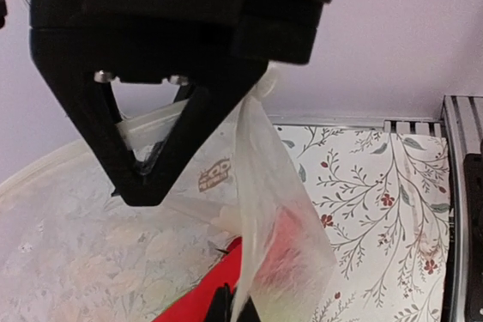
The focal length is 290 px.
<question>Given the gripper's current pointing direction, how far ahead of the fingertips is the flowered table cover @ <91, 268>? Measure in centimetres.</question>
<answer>20.3 cm more.</answer>
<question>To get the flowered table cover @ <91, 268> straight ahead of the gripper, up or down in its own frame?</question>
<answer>Move down.</answer>
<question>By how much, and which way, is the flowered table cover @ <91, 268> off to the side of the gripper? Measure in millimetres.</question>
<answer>Roughly 210 mm left.</answer>
